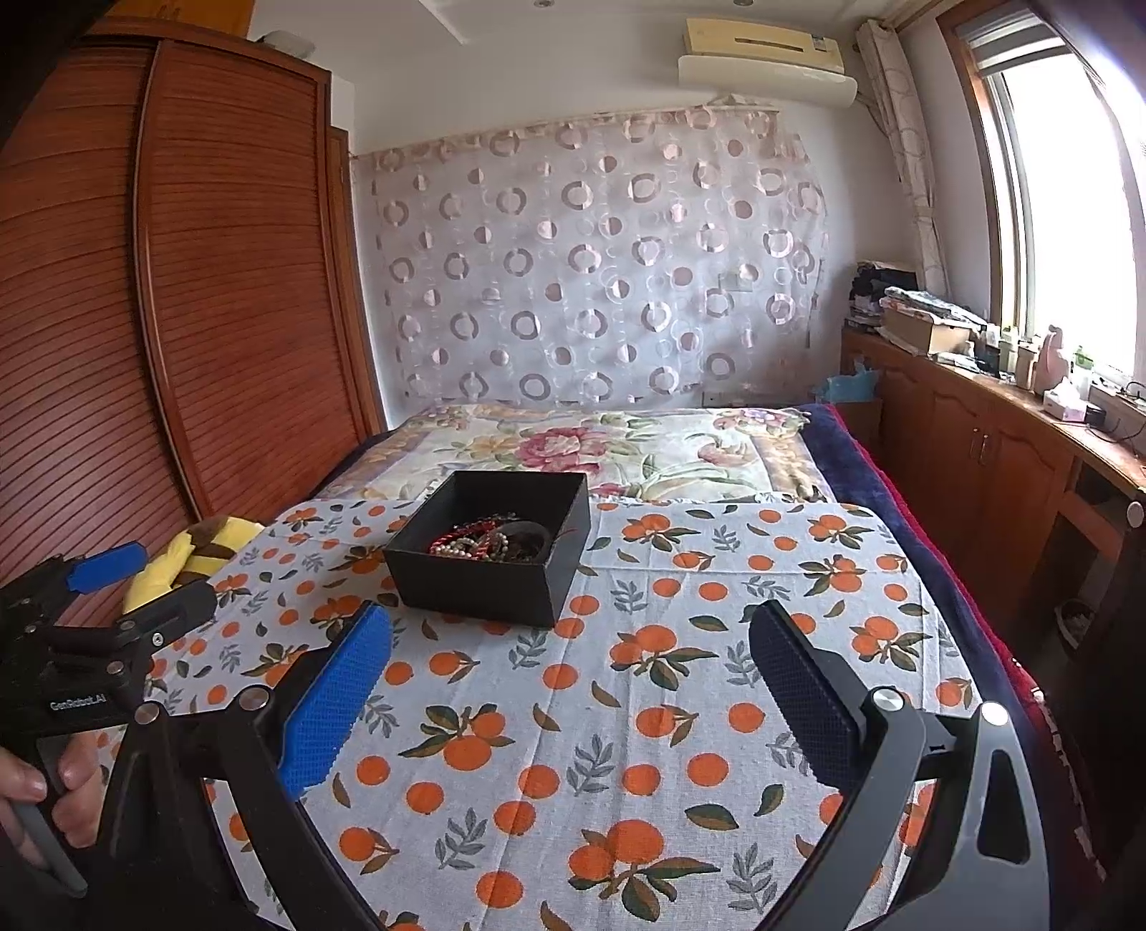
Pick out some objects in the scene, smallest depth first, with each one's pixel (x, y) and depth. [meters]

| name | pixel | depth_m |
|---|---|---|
| orange print tablecloth | [629, 762] | 0.196 |
| black box | [531, 594] | 0.277 |
| beaded jewelry | [482, 540] | 0.352 |
| floral blanket | [697, 455] | 1.136 |
| cardboard box | [920, 329] | 1.184 |
| blue plastic bag | [860, 387] | 1.531 |
| circle patterned curtain | [654, 258] | 1.841 |

